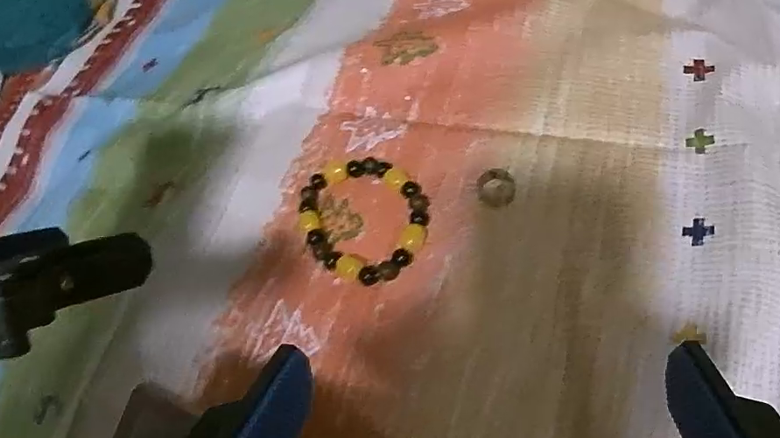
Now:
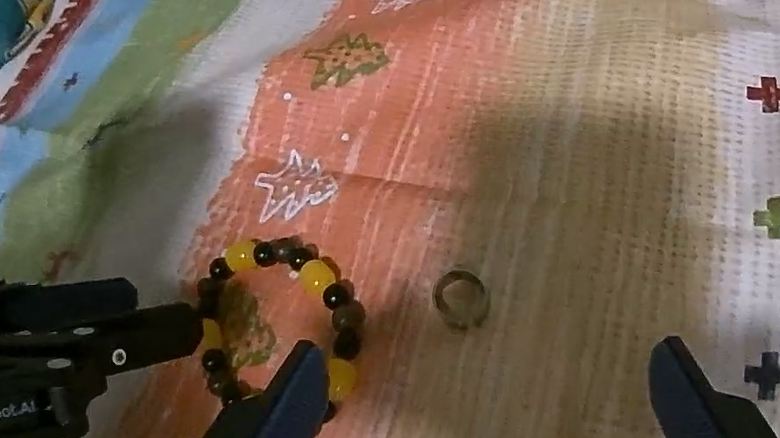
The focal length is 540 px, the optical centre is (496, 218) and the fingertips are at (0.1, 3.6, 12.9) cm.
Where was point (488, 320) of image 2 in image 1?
[513, 201]
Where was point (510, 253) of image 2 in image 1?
[527, 164]
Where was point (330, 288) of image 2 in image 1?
[406, 184]
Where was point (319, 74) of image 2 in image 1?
[388, 56]
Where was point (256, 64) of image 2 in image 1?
[335, 49]
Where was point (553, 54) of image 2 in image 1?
[552, 46]
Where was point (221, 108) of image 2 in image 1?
[306, 80]
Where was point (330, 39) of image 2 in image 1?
[391, 34]
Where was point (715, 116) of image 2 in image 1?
[661, 84]
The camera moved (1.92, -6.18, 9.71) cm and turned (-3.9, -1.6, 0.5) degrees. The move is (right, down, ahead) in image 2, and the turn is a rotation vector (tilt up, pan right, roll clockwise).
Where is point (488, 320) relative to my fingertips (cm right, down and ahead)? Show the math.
Same point in image 1: (513, 201)
Lens distortion: small
Corrected for the turn = (513, 201) rotated by (3.9, 1.6, -0.5) degrees = (528, 164)
Shift in y = 164 - 320 = -156 px
Pixels from centre = 164 - 218 = -54 px
Depth = (focal length × move down - pixels from centre × move ahead) / shift = (540 × (-6.18) - (-54) × 9.71) / (-156) = (-3337.2 - (-524.34)) / (-156) = -2812.86 / (-156) = 18.0 cm
Right of the camera = (x - centre x) × depth / focal length = (488 - 496) × 18.0 / 540 = -0.3 cm
Down from the camera = (y - centre y) × depth / focal length = (320 - 218) × 18.0 / 540 = 3.4 cm
Offset = (right, down, depth) - fingertips = (-0.3, 3.4, 18.0) - (0.1, 3.6, 12.9) = (-0.4, -0.2, 5.1) cm
Between the fingers? no
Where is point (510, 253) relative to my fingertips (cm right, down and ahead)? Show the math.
Same point in image 1: (527, 164)
Lens distortion: small
Corrected for the turn = (527, 164) rotated by (3.9, 1.6, -0.5) degrees = (542, 126)
Shift in y = 126 - 253 = -127 px
Pixels from centre = 126 - 218 = -92 px
Depth = (focal length × move down - pixels from centre × move ahead) / shift = (540 × (-6.18) - (-92) × 9.71) / (-127) = (-3337.2 - (-893.32)) / (-127) = -2443.88 / (-127) = 19.2 cm
Right of the camera = (x - centre x) × depth / focal length = (510 - 496) × 19.2 / 540 = 0.5 cm
Down from the camera = (y - centre y) × depth / focal length = (253 - 218) × 19.2 / 540 = 1.2 cm
Offset = (right, down, depth) - fingertips = (0.5, 1.2, 19.2) - (0.1, 3.6, 12.9) = (0.4, -2.4, 6.3) cm
Between the fingers? no
